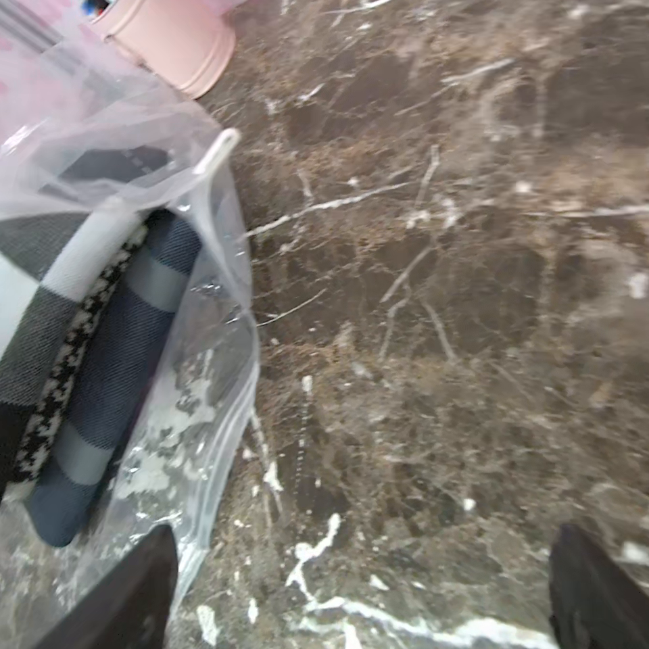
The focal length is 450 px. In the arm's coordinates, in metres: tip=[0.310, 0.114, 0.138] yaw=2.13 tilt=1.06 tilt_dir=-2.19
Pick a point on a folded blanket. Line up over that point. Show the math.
Folded blanket: at (52, 334)
Spot straight below the gripper: (534, 549)
Error right in the image ~ -0.289 m
Error up in the image ~ 0.121 m
Image right, in the arm's axes = (cos(yaw), sin(yaw)) = (cos(2.13), sin(2.13)) = (-0.531, 0.848)
Image up, in the arm's axes = (-sin(yaw), cos(yaw)) = (-0.848, -0.531)
Move = error right * image right + error up * image up = -0.289 * (-0.531, 0.848) + 0.121 * (-0.848, -0.531) = (0.051, -0.309) m
Target = tip + move = (0.310, 0.114) + (0.051, -0.309) = (0.361, -0.195) m
Distance to move = sqrt(0.051**2 + (-0.309)**2) = 0.313 m
Lined up already (within 0.02 m)? 0.313 >= 0.02, so no
